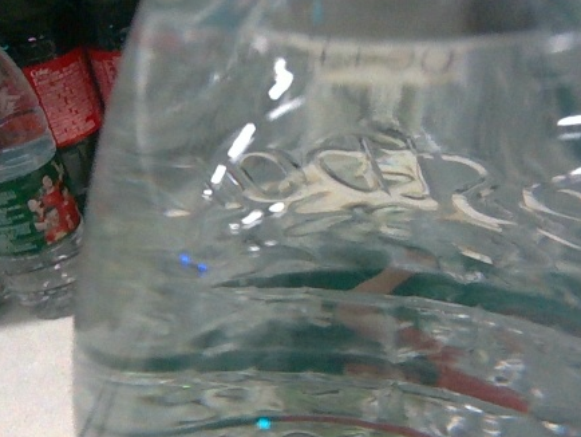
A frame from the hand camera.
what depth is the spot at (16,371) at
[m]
Looks like 0.351 m.

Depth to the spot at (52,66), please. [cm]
About 36.2 cm from the camera.

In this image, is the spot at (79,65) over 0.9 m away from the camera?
No.

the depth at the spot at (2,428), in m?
Around 0.316 m.

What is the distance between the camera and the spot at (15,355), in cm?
Somewhere near 36.2 cm.

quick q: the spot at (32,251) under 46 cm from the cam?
Yes.

